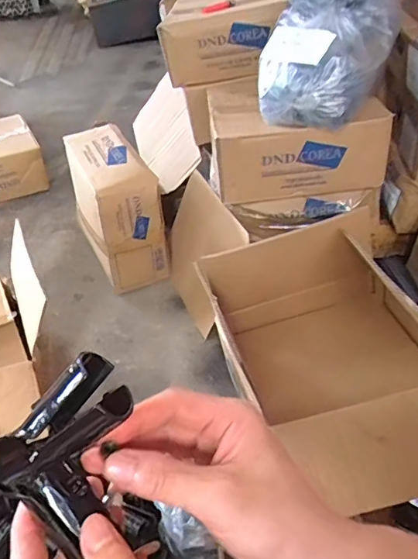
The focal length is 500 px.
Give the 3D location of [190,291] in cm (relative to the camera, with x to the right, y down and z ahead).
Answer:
(-4.5, 2.9, 117.0)

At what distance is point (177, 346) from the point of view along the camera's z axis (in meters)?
1.06

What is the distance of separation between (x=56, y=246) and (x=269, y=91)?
0.76 m

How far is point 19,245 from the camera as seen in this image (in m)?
0.95

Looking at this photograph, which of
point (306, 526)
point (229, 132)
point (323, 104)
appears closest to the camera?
point (306, 526)

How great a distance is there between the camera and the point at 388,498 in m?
0.66

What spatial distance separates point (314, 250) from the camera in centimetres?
88.1

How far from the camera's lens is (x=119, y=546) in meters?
0.25

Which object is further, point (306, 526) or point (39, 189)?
point (39, 189)

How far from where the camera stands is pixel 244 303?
92.3cm

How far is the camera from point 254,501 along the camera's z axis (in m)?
0.25

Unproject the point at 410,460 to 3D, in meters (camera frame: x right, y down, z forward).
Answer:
(0.269, 0.242, 0.674)

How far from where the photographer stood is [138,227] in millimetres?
1099

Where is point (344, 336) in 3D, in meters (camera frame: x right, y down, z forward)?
(0.242, 0.103, 0.904)

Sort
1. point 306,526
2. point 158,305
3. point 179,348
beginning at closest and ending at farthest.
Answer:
point 306,526
point 179,348
point 158,305

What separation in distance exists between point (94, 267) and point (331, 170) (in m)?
0.63

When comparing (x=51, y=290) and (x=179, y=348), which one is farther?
(x=51, y=290)

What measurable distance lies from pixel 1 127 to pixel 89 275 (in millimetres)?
695

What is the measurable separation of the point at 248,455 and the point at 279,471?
1.8 centimetres

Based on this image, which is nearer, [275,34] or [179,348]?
[275,34]

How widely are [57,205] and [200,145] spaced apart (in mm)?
517

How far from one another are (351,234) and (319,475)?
0.40 meters

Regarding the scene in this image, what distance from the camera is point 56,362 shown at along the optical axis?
3.356 ft
